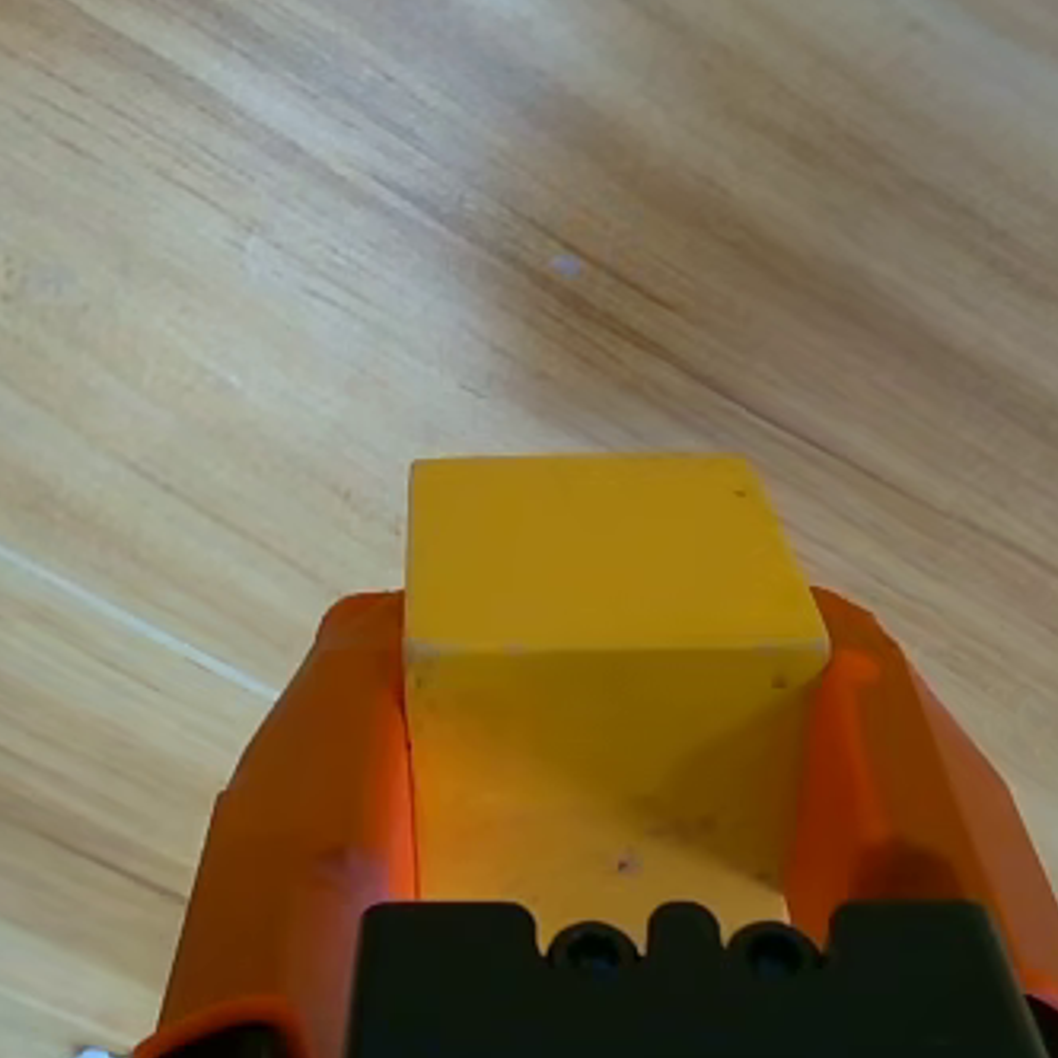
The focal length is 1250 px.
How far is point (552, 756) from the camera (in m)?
0.124
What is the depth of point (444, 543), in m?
0.129
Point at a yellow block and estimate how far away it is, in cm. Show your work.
Pixel: (616, 632)
Edge pixels: (409, 697), (807, 697)
Size in the image = 807 − 409 = 398 px
True size ≈ 3.8 cm
Distance from the camera = focal length × true size ÷ size in the image = 1250 × 3.8 ÷ 398 = 11.9 cm
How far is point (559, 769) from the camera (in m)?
0.125
